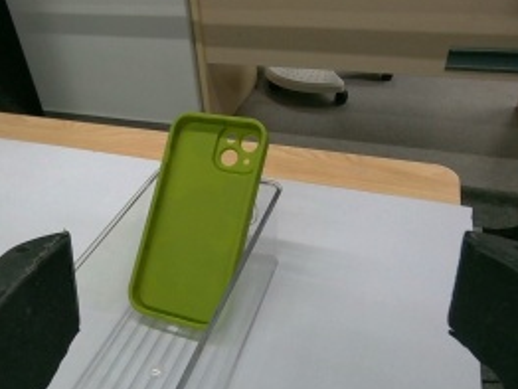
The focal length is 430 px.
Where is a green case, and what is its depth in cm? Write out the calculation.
Location: (216, 147)
Endpoints: (172, 320), (225, 118)
Apparent span = √((225 - 172)² + (320 - 118)²) = 209 px
Actual span ≈ 15.3 cm
Distance from the camera = focal length × actual span / apparent span = 430 × 15.3 / 209 = 31.5 cm
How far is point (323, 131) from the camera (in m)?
1.740
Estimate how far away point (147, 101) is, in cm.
170.7
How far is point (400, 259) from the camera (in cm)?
33.7
